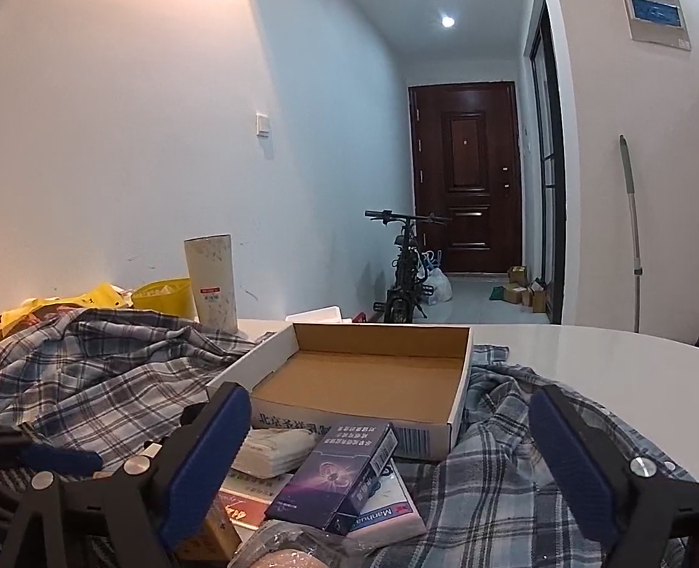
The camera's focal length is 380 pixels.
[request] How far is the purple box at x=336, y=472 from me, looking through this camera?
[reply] Approximately 218 millimeters.
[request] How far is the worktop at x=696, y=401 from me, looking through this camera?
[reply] Approximately 263 millimeters.
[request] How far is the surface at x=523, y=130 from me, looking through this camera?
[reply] Approximately 3298 millimeters.
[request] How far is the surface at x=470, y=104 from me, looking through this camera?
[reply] Approximately 3695 millimeters.
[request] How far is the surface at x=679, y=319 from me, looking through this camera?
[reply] Approximately 1164 millimeters.
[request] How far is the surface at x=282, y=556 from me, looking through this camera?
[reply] Approximately 152 millimeters.
